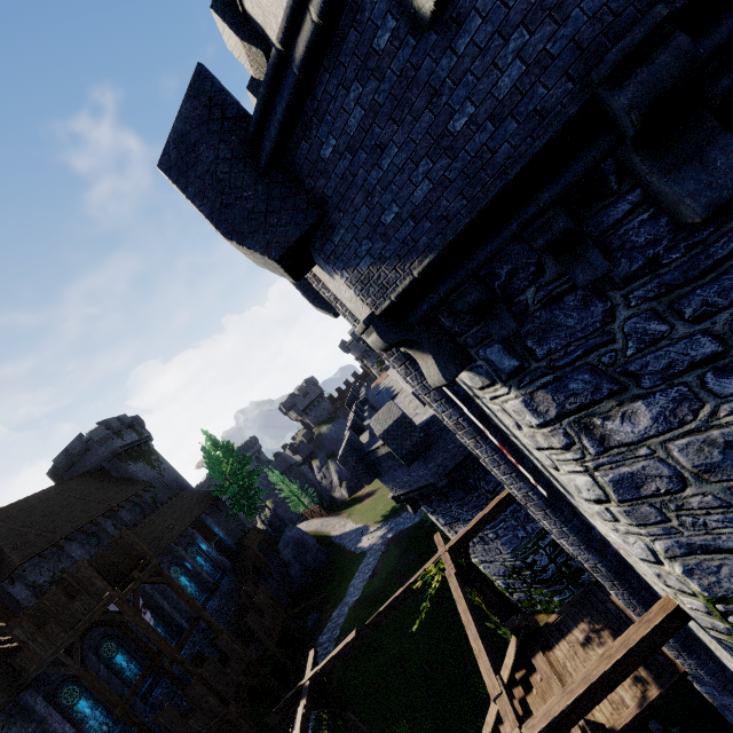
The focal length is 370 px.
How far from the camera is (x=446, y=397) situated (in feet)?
22.6

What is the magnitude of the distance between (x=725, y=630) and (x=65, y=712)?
93.6ft

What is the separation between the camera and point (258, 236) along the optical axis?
4.34 m

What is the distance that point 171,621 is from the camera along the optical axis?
27016 millimetres

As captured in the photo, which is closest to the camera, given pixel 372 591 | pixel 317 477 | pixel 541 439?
pixel 541 439

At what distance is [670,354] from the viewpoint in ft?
12.2

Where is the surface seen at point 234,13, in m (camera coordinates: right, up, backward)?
(-3.51, 9.38, -9.73)

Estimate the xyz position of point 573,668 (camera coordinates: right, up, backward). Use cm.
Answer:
(505, -737, -895)

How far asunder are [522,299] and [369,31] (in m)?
2.96

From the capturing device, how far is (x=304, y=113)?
3871 mm

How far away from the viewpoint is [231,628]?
29672 millimetres

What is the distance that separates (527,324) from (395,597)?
35.7 feet

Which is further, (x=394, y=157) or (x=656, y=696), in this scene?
(x=656, y=696)

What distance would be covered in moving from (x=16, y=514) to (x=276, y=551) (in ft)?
71.9

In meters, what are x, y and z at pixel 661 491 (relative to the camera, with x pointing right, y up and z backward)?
(3.67, -1.56, -4.56)

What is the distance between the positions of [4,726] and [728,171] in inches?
1159

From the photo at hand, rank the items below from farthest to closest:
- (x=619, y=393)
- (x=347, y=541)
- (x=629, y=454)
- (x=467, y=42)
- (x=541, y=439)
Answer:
1. (x=347, y=541)
2. (x=541, y=439)
3. (x=629, y=454)
4. (x=619, y=393)
5. (x=467, y=42)

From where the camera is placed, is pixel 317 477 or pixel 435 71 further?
pixel 317 477

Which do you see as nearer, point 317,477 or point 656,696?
point 656,696

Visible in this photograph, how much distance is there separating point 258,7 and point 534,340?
1044cm

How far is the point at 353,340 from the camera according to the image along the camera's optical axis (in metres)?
54.2

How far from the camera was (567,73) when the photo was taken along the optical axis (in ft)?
8.83

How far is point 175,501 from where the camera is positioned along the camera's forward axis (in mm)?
38719
